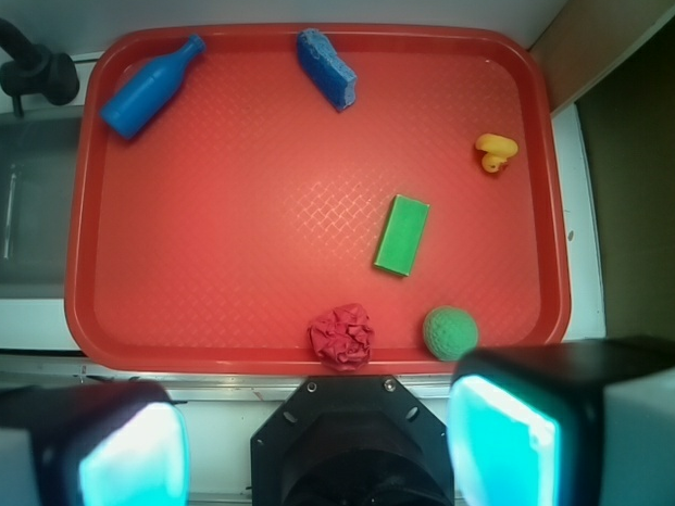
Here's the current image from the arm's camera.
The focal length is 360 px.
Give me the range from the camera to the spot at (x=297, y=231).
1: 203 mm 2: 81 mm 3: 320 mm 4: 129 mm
3: 320 mm

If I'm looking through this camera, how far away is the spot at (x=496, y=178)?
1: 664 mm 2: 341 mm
2: 341 mm

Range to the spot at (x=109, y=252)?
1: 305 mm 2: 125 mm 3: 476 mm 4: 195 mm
1: 305 mm

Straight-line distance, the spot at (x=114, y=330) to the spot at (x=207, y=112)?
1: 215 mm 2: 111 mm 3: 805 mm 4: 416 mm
1: 215 mm

